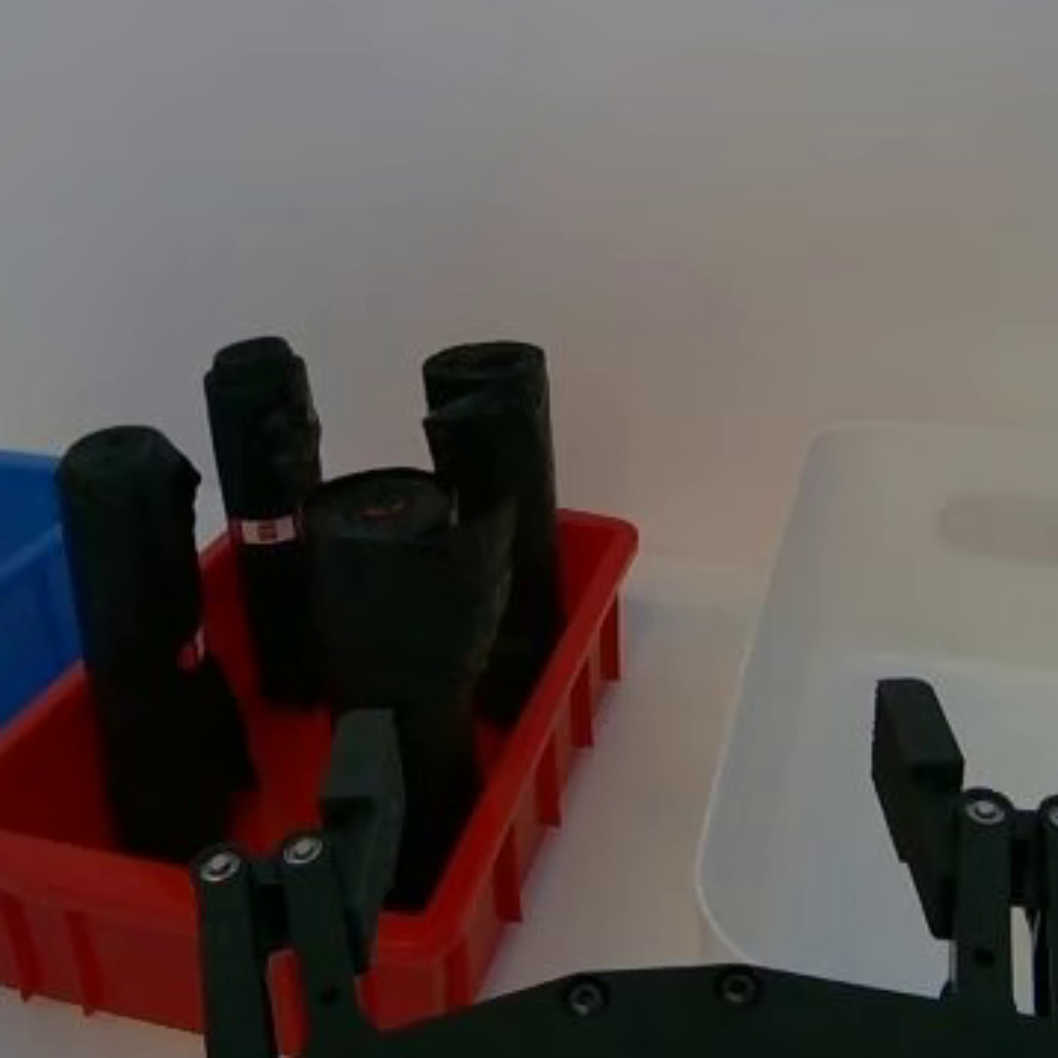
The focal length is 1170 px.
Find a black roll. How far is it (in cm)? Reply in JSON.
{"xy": [172, 734], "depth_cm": 39.4}
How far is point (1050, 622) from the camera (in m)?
0.506
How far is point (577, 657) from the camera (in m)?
0.429
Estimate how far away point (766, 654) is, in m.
0.384
